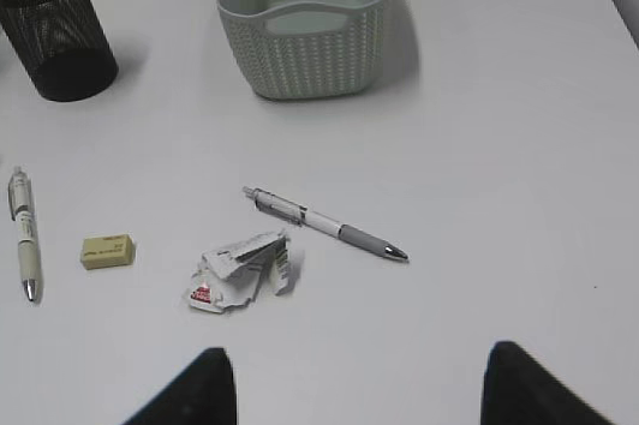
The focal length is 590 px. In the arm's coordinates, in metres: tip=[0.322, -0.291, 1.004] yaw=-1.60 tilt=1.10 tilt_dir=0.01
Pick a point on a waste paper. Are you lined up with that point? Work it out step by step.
Waste paper: at (239, 269)
Spot straight below the gripper: below the picture
Offset right in the picture ≈ -0.091 m
Offset up in the picture ≈ 0.191 m
Picture right, in the arm's axes = (cos(yaw), sin(yaw)) = (cos(-1.60), sin(-1.60)) = (-0.029, -1.000)
Picture up, in the arm's axes = (-sin(yaw), cos(yaw)) = (1.000, -0.029)
Move = offset right × picture right + offset up × picture up = -0.091 × (-0.029, -1.000) + 0.191 × (1.000, -0.029) = (0.194, 0.085) m
Target = tip + move = (0.322, -0.291) + (0.194, 0.085) = (0.516, -0.206) m
Distance to move = √(0.194² + 0.085²) = 0.212 m
Lined up (within 0.02 m)? 0.212 ≥ 0.02, so no
